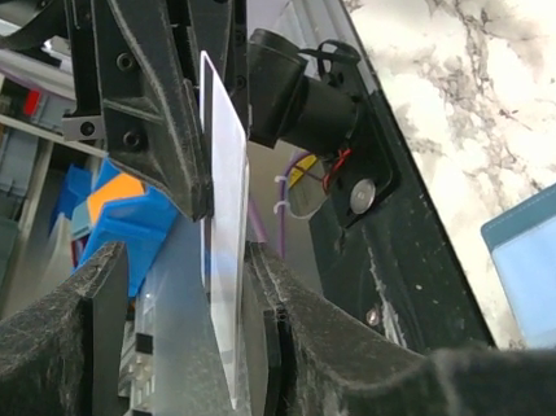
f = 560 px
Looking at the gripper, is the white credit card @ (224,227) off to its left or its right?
right
